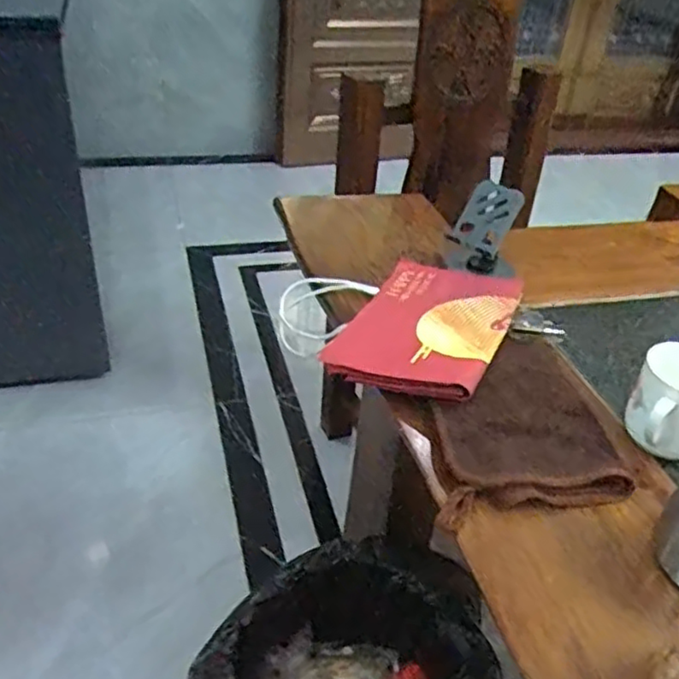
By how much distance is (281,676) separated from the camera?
864mm

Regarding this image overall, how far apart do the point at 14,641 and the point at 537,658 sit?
3.211 ft

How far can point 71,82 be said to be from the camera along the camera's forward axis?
2.08m

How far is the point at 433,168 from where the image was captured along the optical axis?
127.9cm

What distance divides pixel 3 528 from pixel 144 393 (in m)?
0.41

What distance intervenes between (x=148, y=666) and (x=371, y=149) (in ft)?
3.05

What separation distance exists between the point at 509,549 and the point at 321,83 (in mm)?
2379

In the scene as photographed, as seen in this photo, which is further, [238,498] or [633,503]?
[238,498]

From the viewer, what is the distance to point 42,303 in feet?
4.81

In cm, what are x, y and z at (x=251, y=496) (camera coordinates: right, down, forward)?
(-17.5, 31.3, 136.5)

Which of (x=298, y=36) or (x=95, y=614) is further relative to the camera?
(x=298, y=36)

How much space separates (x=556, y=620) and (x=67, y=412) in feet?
4.26

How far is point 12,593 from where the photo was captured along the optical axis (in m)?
1.17

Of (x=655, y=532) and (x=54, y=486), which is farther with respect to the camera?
(x=54, y=486)

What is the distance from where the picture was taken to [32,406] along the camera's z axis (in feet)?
4.98

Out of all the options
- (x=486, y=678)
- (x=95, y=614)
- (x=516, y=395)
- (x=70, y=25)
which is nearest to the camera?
(x=516, y=395)

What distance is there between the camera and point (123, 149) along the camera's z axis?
268.9cm

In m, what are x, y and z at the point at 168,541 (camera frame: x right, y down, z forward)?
(-0.316, 0.373, 1.263)

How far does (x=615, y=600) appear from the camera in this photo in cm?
46.3

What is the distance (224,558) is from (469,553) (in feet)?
2.78

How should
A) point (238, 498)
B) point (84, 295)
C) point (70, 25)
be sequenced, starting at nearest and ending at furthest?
point (238, 498)
point (84, 295)
point (70, 25)

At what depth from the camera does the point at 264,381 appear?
2.09m

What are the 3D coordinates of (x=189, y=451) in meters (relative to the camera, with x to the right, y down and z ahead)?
(-0.317, 0.237, 1.443)
